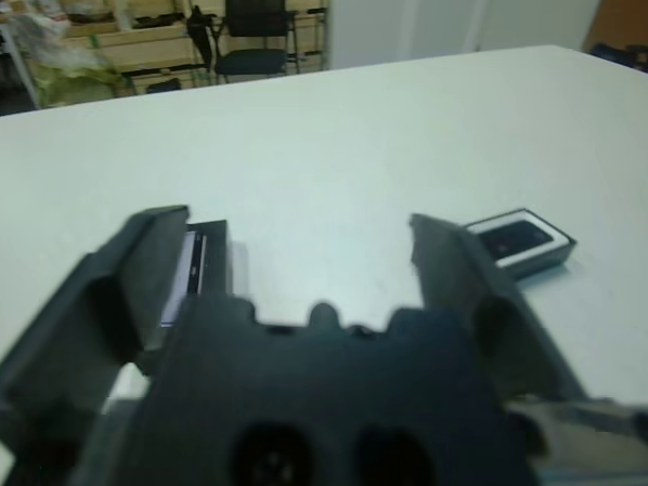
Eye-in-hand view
| the spot at (x=622, y=299) → the spot at (x=425, y=127) length (cm) | 30.7 |
| the spot at (x=216, y=50) → the spot at (x=445, y=7) length (cm) | 169.9 |
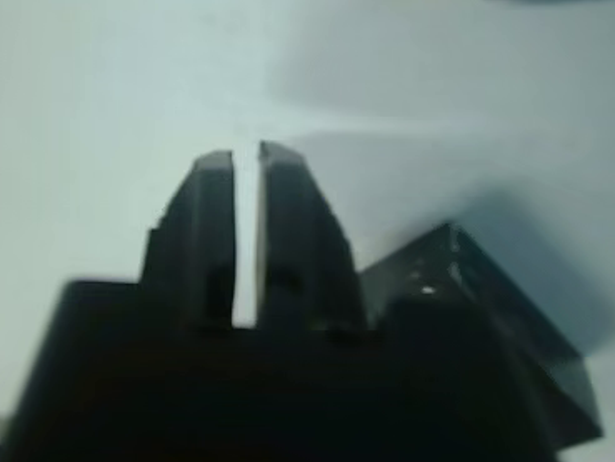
| the spot at (x=29, y=120) → the spot at (x=145, y=84) length (cm) | 5.2 |
| the spot at (x=135, y=105) → the spot at (x=297, y=62) length (cm) | 5.4 |
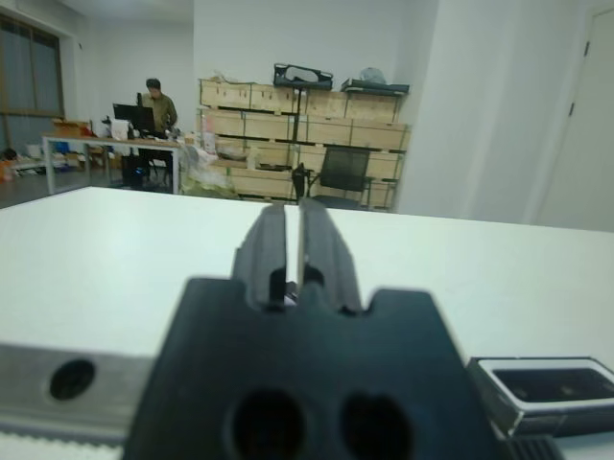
| the spot at (x=560, y=46) → the spot at (x=320, y=157) length (cm) | 208.9 |
| the spot at (x=117, y=197) → the spot at (x=572, y=308) length (cm) | 81.9 |
